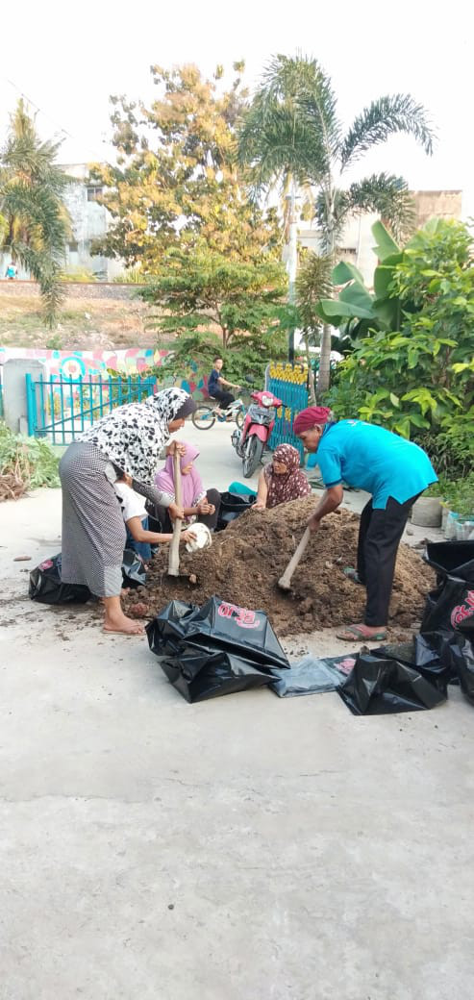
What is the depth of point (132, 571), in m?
4.82
